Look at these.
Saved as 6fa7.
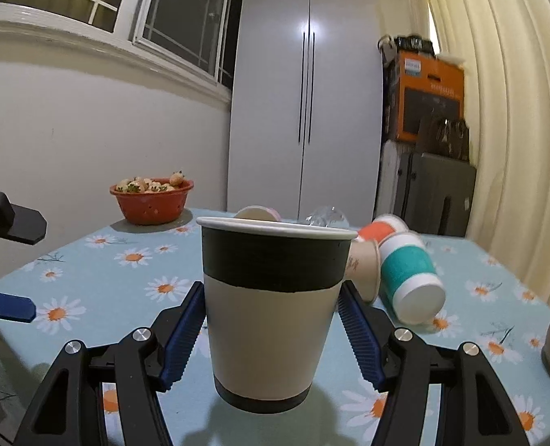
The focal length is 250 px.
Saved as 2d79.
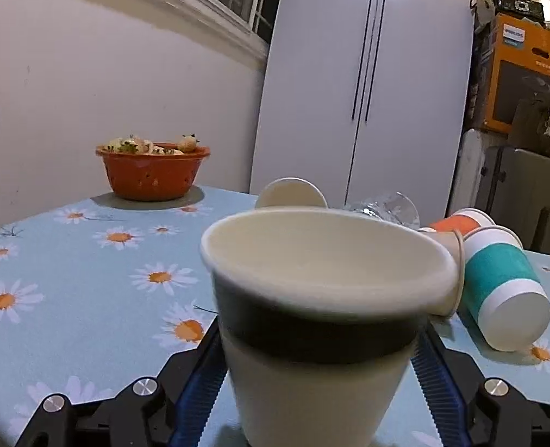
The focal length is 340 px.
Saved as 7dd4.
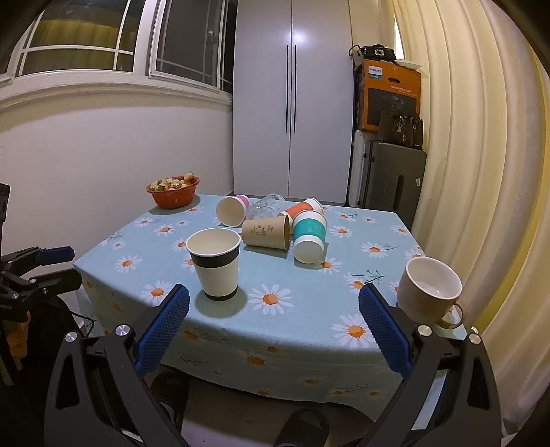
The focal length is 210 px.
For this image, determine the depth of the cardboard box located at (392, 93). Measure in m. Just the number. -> 1.031
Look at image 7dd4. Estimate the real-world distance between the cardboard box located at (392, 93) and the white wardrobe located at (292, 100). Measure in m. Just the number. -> 0.785
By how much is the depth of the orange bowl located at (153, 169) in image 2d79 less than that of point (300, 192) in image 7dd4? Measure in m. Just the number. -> 1.371
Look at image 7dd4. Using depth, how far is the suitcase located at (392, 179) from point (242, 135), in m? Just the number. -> 1.235
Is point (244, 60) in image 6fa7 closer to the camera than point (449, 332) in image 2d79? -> nope
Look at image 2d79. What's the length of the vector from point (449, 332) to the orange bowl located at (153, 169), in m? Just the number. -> 0.397
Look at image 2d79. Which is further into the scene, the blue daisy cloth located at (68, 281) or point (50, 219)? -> point (50, 219)
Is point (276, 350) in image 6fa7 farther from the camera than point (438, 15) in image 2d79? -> nope
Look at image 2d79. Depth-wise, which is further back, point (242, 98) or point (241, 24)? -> point (242, 98)
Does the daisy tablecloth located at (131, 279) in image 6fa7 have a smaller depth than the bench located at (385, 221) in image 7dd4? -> yep
